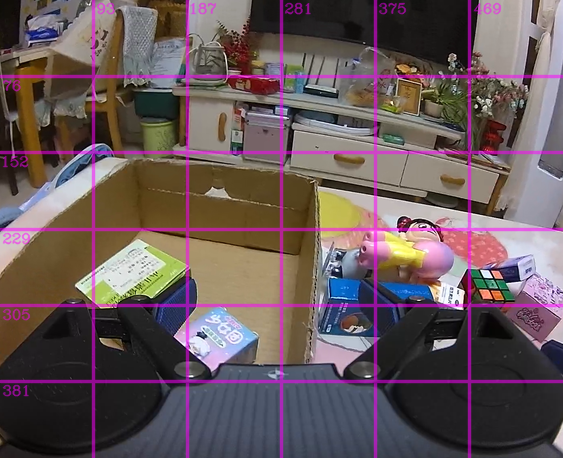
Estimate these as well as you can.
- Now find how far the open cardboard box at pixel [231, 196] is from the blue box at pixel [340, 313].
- ~0.172 m
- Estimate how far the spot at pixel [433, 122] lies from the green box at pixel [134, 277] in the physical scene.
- ~1.351 m
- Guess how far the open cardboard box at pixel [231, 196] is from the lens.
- ~0.337 m
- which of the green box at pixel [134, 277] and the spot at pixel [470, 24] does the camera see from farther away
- the spot at pixel [470, 24]
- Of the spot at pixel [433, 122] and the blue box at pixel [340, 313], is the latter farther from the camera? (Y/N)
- N
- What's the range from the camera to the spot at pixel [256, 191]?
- ~0.332 m
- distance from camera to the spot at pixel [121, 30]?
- ~1.008 m
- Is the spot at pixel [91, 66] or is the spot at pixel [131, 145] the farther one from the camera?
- the spot at pixel [131, 145]
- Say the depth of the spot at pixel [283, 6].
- ~1.197 m
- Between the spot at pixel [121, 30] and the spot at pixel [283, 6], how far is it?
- ~0.778 m
